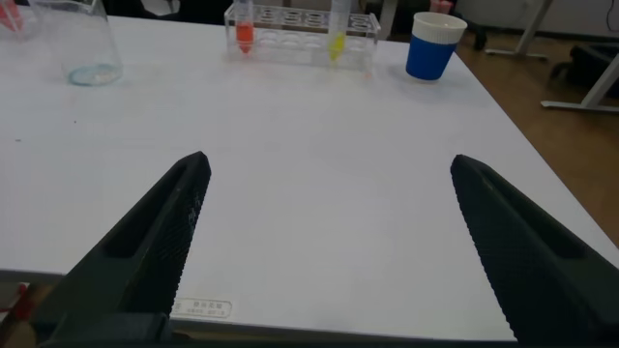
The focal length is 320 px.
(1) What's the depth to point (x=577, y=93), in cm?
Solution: About 226.4 cm
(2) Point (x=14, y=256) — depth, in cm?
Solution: About 24.1 cm
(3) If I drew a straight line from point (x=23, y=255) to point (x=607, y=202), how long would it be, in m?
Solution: About 1.987 m
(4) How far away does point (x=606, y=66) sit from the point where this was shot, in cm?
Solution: About 214.5 cm
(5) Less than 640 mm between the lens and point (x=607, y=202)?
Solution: No
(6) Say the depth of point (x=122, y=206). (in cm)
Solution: About 28.6 cm
